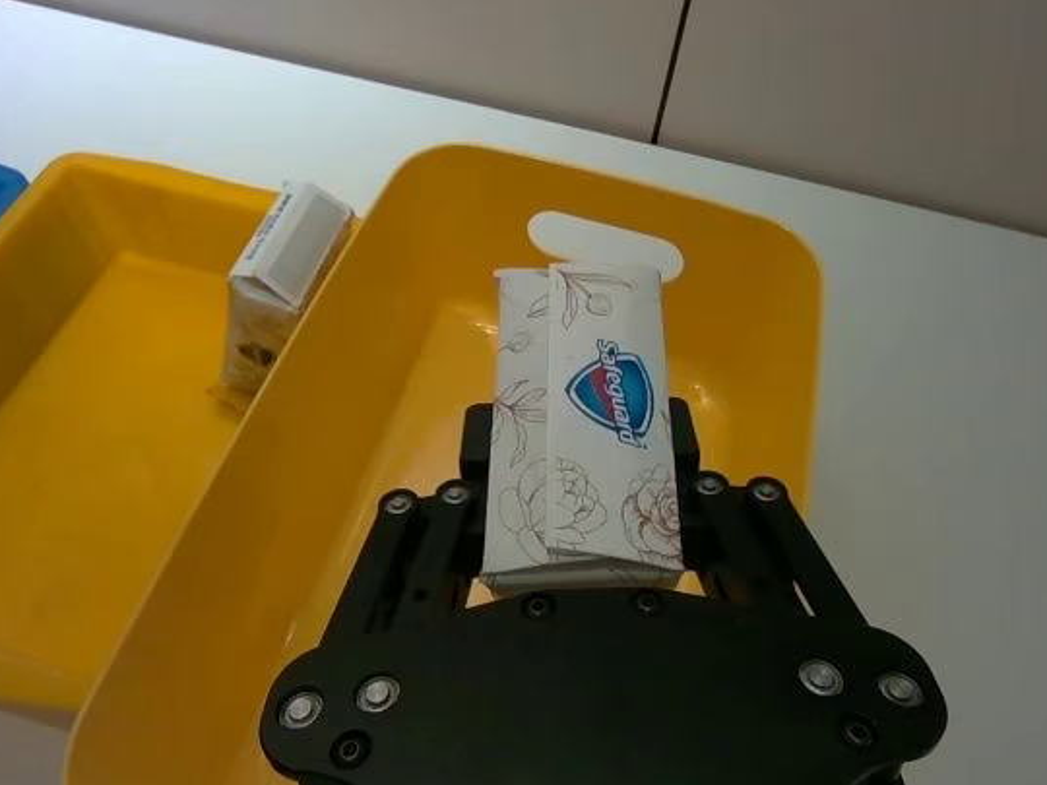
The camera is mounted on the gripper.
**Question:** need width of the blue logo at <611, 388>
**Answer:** 1.7 centimetres

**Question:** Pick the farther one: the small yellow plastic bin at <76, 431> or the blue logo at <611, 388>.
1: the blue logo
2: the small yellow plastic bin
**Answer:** 2

